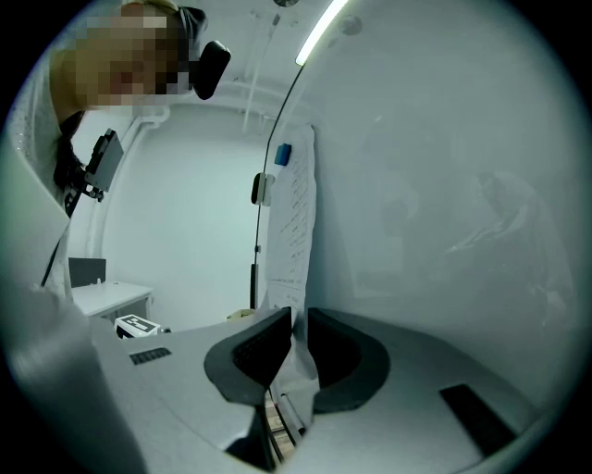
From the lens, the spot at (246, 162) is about 1.8 metres away.
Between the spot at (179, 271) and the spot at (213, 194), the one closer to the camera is the spot at (179, 271).
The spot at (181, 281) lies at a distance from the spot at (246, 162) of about 1.8 metres.
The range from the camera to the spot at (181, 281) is 1.3 metres.
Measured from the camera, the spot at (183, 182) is 1.4 metres away.
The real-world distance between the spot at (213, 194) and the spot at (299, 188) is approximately 1.8 metres.
